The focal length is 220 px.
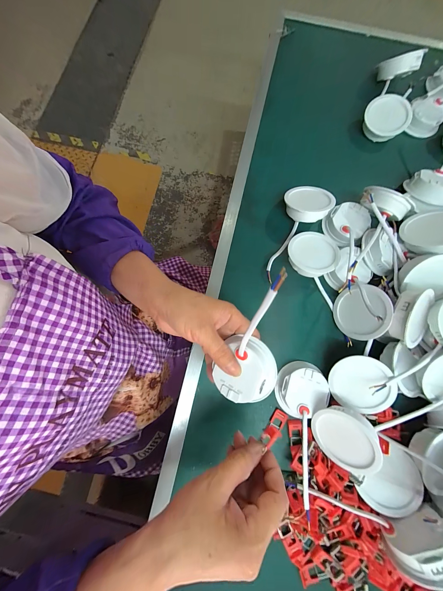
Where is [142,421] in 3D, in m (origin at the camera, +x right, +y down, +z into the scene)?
(-0.120, 0.190, 0.327)

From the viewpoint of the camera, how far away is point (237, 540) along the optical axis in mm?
157

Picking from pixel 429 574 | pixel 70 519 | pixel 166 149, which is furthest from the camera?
pixel 166 149

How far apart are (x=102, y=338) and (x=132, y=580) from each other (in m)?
0.185

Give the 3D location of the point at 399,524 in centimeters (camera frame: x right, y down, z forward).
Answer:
(19.6, 25.2, 23.9)

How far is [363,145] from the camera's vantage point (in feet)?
1.355

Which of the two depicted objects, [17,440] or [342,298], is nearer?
[17,440]

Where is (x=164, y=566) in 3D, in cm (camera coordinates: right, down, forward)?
(-4.2, 19.8, 15.8)

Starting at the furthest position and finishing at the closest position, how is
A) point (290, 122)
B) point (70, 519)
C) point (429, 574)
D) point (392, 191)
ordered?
point (290, 122)
point (70, 519)
point (392, 191)
point (429, 574)

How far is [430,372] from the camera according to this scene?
0.260 metres

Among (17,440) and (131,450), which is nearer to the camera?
(17,440)

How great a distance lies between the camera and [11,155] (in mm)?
178

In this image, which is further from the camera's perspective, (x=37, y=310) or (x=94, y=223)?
(x=94, y=223)

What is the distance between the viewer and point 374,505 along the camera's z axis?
25.1cm

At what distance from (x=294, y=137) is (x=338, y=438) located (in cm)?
58.2

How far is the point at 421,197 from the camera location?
13.32 inches

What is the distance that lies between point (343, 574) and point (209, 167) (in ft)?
5.165

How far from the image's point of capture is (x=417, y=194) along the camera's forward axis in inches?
13.39

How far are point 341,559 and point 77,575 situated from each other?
11.19 inches

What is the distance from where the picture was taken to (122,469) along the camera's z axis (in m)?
0.362

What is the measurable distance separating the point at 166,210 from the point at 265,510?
1.276m

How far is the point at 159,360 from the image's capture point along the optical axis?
33.7 centimetres

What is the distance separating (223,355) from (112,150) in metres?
1.571
